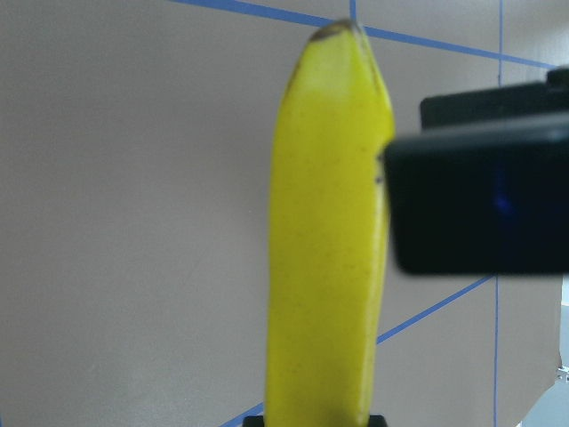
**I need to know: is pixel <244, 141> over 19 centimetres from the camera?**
yes

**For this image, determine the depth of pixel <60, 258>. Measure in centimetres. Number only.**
30.2

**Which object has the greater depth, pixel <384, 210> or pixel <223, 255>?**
pixel <223, 255>

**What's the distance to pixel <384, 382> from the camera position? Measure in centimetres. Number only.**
59.0

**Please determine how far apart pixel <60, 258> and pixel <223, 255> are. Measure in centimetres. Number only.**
14.1

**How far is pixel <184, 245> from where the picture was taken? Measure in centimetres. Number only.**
36.6

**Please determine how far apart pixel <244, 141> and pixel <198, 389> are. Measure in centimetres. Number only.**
23.9

